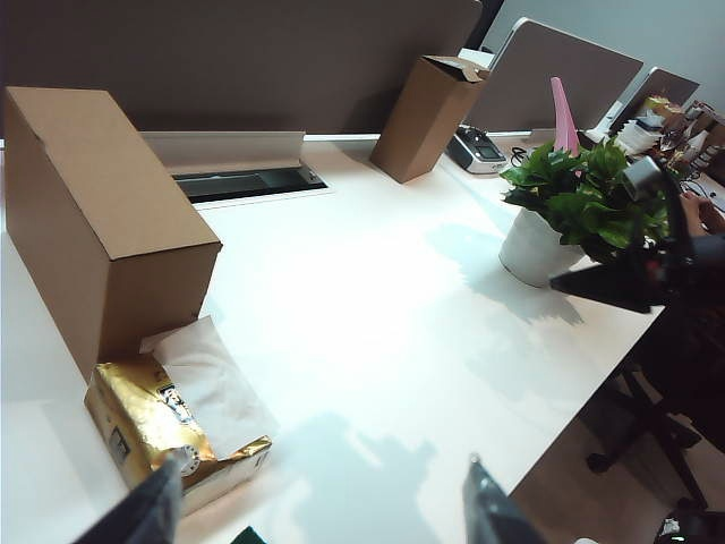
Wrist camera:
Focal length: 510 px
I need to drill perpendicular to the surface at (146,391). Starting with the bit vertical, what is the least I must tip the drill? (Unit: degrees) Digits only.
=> 11
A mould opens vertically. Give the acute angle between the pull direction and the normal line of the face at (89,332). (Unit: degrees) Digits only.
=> 87
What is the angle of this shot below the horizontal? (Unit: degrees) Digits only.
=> 34
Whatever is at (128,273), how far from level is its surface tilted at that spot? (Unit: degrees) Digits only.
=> 90
